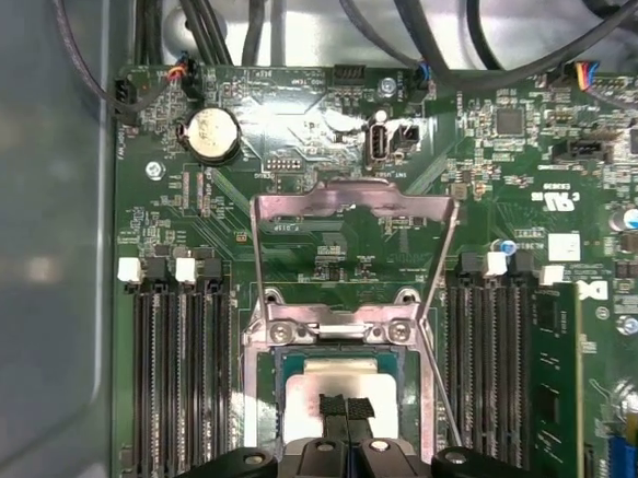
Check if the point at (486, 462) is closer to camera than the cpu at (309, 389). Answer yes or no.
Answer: yes
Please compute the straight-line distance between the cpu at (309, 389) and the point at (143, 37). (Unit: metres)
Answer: The distance is about 0.170 m.
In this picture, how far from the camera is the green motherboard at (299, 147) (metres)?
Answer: I'd say 0.182 m.
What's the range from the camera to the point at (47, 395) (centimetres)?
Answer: Its depth is about 13.5 cm.
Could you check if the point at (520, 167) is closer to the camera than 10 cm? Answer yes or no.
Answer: no
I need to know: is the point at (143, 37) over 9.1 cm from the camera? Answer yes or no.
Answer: yes
